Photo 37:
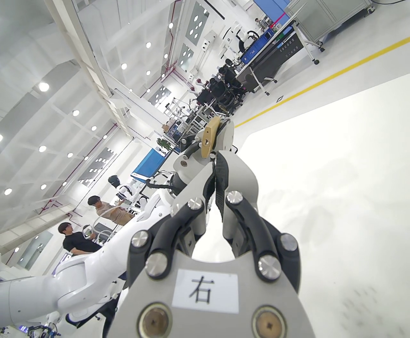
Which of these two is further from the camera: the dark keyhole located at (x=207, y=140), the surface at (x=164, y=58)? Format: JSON {"answer": "surface at (x=164, y=58)"}
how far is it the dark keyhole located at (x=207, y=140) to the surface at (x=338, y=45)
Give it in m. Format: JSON {"answer_m": 2.97}
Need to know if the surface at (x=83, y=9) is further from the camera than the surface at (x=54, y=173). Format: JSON {"answer": false}
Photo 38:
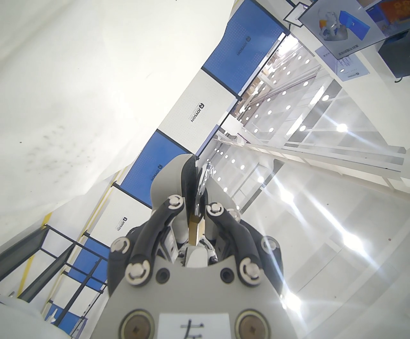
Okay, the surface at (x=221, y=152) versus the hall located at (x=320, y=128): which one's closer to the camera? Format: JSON {"answer": "hall located at (x=320, y=128)"}
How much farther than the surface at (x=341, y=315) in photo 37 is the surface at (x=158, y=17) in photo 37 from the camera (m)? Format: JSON {"answer_m": 4.38}
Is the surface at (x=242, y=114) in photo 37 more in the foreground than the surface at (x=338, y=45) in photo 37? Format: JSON {"answer": false}
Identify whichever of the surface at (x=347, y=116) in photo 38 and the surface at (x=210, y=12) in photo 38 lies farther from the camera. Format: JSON {"answer": "surface at (x=347, y=116) in photo 38"}
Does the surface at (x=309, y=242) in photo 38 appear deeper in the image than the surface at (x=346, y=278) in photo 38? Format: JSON {"answer": true}
